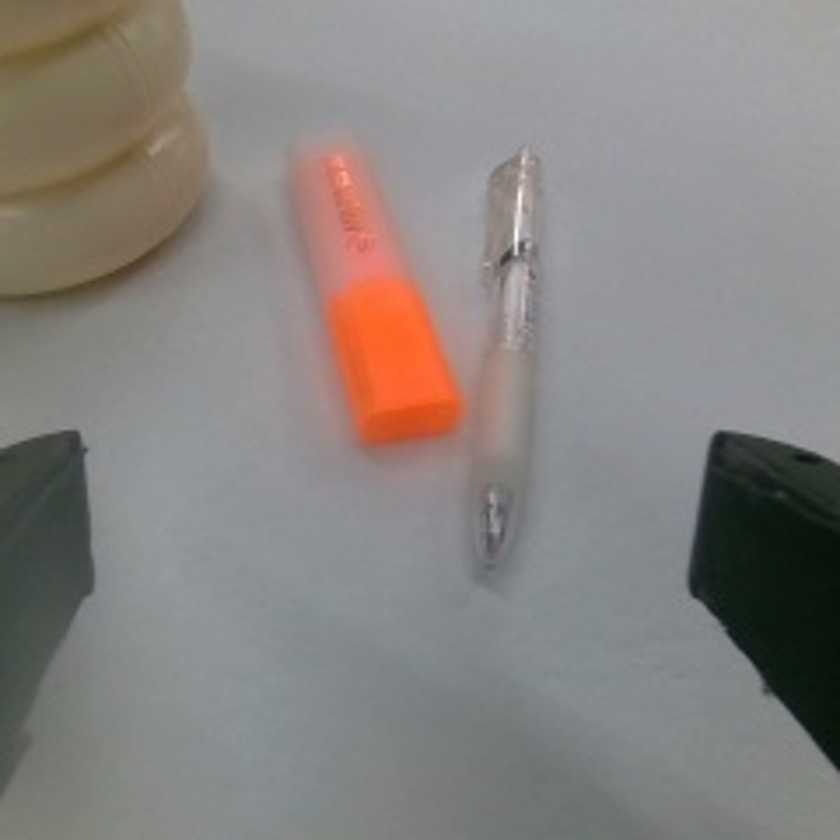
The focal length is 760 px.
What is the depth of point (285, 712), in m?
0.135
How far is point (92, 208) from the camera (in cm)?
19.4
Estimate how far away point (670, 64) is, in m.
0.280
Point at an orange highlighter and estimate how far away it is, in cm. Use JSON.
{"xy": [390, 358], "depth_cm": 17.2}
